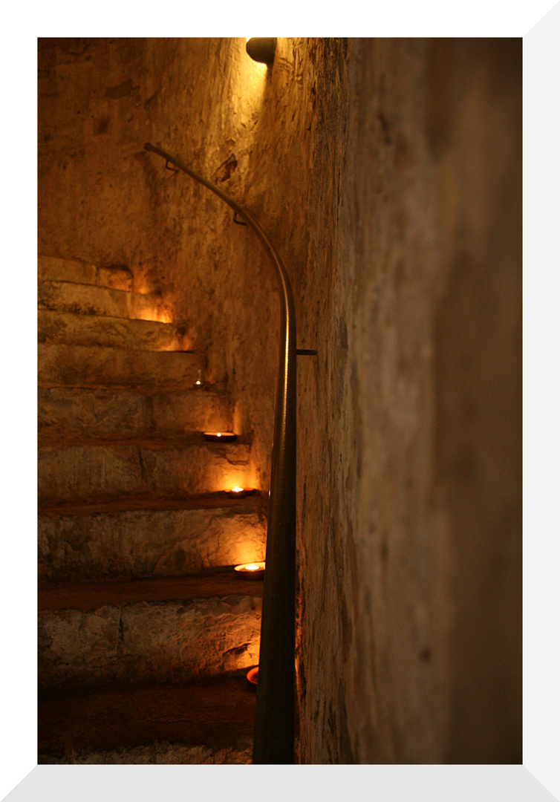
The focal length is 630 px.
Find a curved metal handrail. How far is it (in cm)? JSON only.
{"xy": [279, 528], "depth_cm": 143.9}
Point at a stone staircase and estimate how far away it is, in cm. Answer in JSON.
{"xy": [139, 533], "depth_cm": 224.0}
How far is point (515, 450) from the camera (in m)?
0.820
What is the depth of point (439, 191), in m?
0.836
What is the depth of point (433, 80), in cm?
84.1
